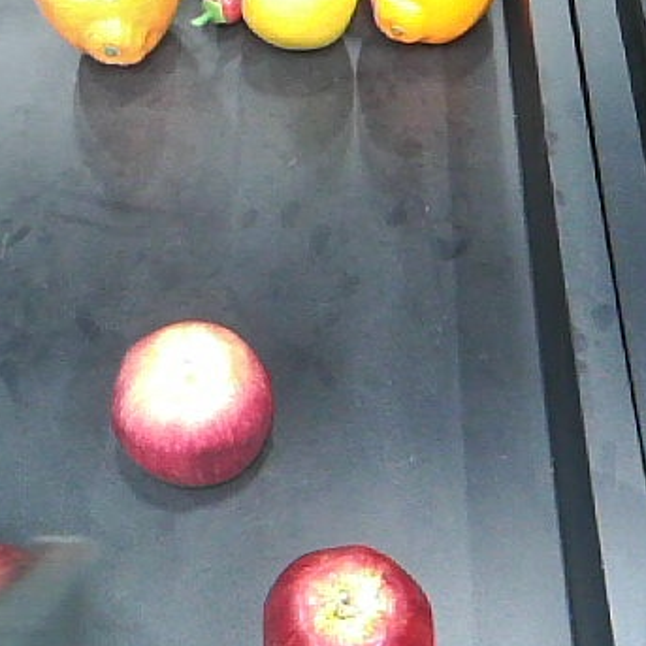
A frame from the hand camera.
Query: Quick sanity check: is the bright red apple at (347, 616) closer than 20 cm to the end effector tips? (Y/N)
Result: N
